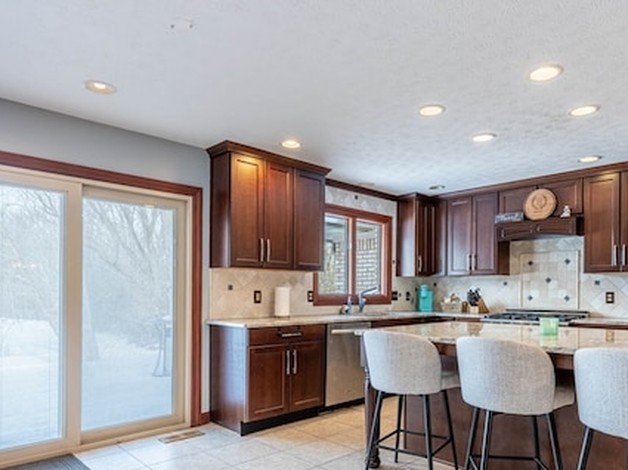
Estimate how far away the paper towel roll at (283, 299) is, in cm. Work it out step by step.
Opposite edges: (282, 285), (281, 317)
Physical size ≈ 30.8 cm
Apparent size = √((282 - 281)² + (317 - 285)²) = 32 px
Focal length ≈ 460 px
Depth = focal length · physical size / apparent size = 460 · 30.8 / 32 = 442.8 cm
